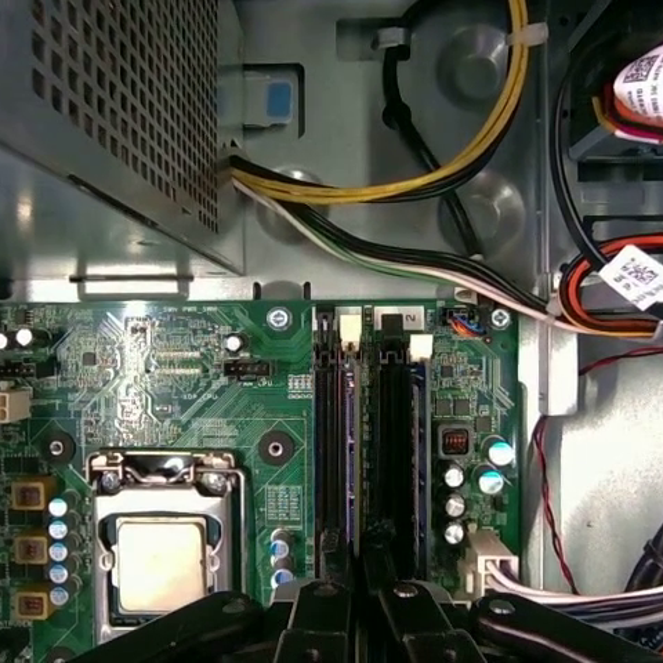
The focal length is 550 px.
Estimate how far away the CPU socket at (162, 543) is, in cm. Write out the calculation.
True span ≈ 5.0 cm
Opposite edges: (94, 547), (245, 539)
Apparent span = √((245 - 94)² + (547 - 539)²) = 151 px
Distance = focal length · true span / apparent span = 550 · 5.0 / 151 = 18.2 cm
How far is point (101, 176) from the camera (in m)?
0.08
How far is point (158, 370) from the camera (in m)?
0.18
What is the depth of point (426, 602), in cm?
10.1
